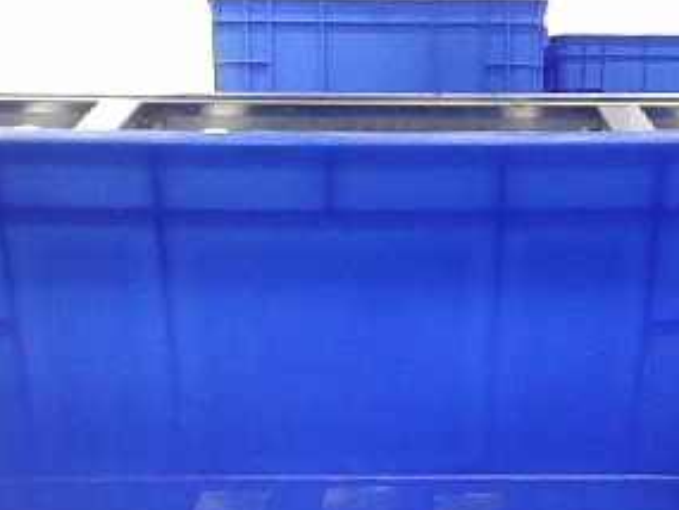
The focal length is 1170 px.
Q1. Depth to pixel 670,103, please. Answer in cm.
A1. 117.1

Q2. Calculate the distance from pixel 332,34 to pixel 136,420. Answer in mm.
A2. 1085

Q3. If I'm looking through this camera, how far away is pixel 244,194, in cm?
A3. 48.0

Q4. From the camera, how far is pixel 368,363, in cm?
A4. 50.6

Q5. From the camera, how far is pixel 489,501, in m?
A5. 0.509

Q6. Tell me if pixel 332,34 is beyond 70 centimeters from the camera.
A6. Yes

